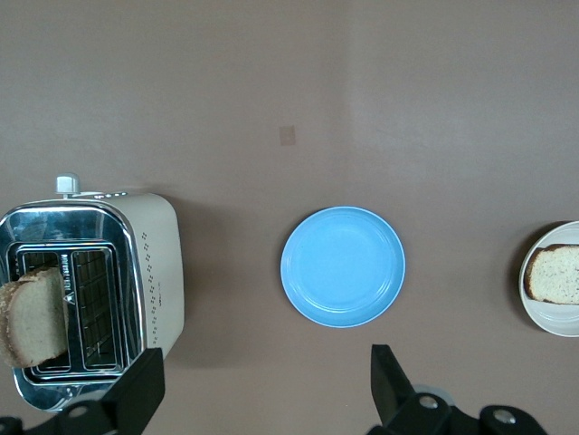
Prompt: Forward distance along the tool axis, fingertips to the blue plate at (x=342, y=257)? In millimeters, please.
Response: Roughly 405 mm.

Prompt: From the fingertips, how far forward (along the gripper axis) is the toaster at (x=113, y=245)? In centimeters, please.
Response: Roughly 21.8 cm.

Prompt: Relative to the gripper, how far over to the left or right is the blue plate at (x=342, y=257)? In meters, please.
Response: 0.091 m to the right.

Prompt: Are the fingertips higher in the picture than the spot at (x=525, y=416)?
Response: Yes.

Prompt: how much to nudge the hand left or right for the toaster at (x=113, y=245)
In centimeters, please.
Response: 18.5 cm to the left.

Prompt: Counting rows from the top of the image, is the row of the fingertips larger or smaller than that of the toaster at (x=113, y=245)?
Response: Larger.

